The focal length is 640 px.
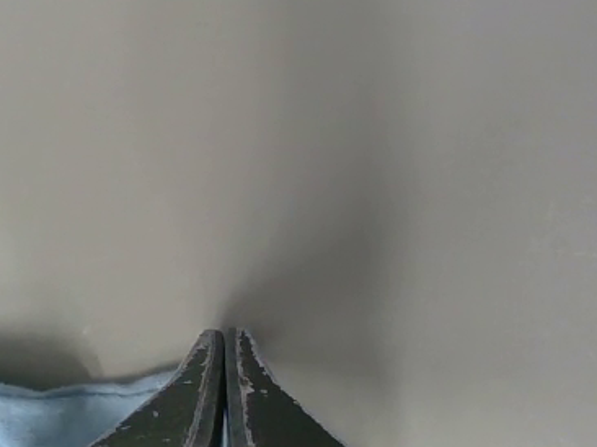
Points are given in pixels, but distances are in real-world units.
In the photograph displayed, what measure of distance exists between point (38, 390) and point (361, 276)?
94 mm

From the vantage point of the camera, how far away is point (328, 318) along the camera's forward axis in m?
0.143

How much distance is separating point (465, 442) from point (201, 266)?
0.071m

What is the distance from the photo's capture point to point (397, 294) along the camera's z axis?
0.454 ft

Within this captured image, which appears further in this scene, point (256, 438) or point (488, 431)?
point (488, 431)

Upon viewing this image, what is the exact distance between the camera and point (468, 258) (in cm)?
13.3

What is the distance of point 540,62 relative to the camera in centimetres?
12.2

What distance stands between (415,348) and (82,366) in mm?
85

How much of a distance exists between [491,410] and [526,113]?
6.3 cm

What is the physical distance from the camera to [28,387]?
16.7 centimetres

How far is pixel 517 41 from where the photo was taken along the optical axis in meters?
0.121

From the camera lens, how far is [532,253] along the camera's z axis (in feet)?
0.428

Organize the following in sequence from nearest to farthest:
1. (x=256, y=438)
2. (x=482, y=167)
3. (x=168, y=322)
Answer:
1. (x=256, y=438)
2. (x=482, y=167)
3. (x=168, y=322)

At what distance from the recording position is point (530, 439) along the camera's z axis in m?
0.141

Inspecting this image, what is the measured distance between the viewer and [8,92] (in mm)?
145

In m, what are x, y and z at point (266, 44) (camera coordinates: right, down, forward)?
(-0.007, -0.036, 0.131)

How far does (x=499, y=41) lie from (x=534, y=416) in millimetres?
78

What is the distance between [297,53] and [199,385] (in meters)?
0.068

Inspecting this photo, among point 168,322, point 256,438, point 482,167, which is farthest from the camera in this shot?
point 168,322

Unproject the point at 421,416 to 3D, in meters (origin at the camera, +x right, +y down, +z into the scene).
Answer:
(0.028, 0.044, 0.145)

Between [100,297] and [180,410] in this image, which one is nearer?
[180,410]

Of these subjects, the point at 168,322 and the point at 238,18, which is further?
the point at 168,322

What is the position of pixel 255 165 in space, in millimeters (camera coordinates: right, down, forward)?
(-9, -12, 137)
